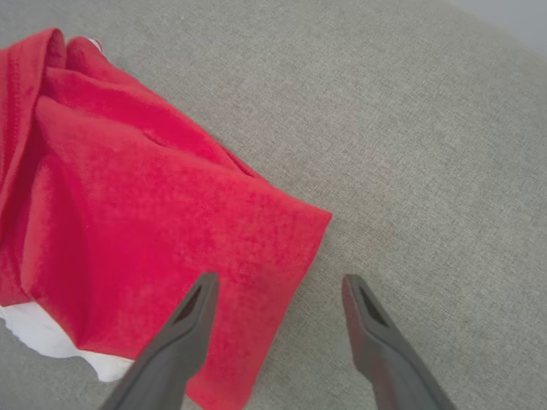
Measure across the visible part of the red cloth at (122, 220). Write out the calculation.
Actual span ≈ 12.4 cm
Endpoints: (53, 317), (193, 122)
Span in the image = sqrt((193 - 53)^2 + (317 - 122)^2) = 240 px
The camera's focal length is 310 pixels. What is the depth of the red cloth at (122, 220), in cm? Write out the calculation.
Distance = focal length * actual span / span in the image = 310 * 12.4 / 240 = 16.0 cm
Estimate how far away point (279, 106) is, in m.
0.223
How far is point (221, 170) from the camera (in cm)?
16.1
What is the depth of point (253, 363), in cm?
15.9
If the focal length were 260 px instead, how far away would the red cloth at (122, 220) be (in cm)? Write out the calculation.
Distance = focal length * actual span / span in the image = 260 * 12.4 / 240 = 13.4 cm
